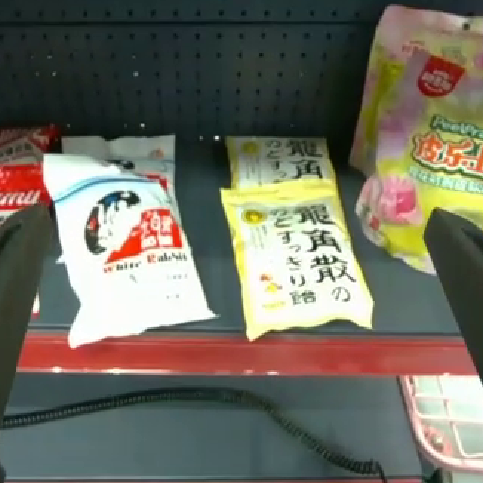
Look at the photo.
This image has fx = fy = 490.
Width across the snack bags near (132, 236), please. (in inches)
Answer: 4.5 in.
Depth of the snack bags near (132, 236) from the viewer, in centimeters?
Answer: 44.7 cm.
